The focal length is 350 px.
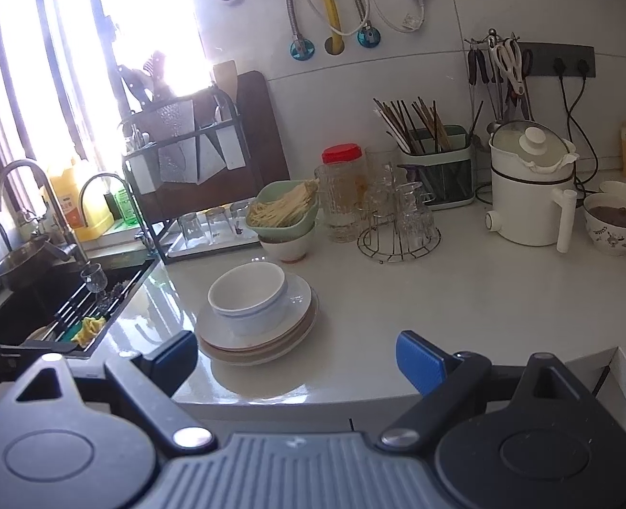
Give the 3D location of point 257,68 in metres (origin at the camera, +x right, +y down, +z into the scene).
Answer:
(-0.126, -0.436, 0.738)

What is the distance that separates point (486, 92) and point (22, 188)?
1.699 m

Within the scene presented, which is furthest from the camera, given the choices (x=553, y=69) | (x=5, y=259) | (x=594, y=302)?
(x=5, y=259)

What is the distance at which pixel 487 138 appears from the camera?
0.723 m

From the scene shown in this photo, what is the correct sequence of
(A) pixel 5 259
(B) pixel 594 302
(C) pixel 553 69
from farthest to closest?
1. (A) pixel 5 259
2. (C) pixel 553 69
3. (B) pixel 594 302

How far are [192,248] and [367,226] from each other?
43.0cm

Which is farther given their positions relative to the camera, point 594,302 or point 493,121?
point 493,121

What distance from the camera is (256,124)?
29.74 inches

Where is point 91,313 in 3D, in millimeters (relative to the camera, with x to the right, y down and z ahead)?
(-605, 166, 819)

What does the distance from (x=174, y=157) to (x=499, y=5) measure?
0.852 metres

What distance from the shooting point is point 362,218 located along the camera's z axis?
732 millimetres

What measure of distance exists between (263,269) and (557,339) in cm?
45.1

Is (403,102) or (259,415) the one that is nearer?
(259,415)

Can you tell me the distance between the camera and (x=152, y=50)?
1.903 feet

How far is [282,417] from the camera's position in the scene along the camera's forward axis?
1.370 feet

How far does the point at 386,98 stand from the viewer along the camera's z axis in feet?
2.474

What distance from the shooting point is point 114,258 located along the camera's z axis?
93.8 cm

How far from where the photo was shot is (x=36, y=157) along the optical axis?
0.979m

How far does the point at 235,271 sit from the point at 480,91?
0.671 m

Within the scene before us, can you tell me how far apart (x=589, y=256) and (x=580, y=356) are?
0.252m

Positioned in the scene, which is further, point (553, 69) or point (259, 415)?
point (553, 69)

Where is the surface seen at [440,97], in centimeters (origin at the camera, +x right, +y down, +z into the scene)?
(30.5, -36.8, 73.9)

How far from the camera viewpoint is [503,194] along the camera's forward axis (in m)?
0.572
